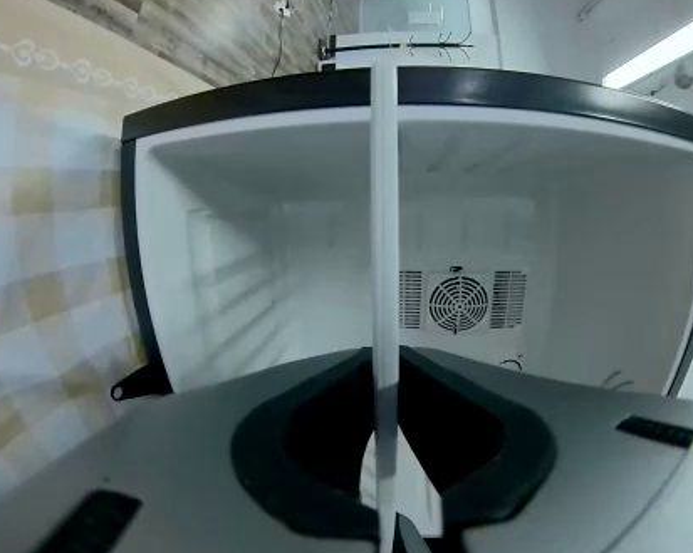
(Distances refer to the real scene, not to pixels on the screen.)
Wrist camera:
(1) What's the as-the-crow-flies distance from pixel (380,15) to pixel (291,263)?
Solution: Approximately 3801 mm
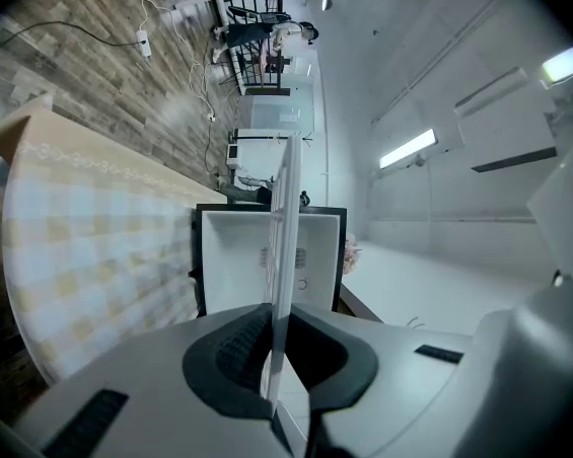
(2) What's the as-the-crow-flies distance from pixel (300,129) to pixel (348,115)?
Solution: Approximately 1260 mm
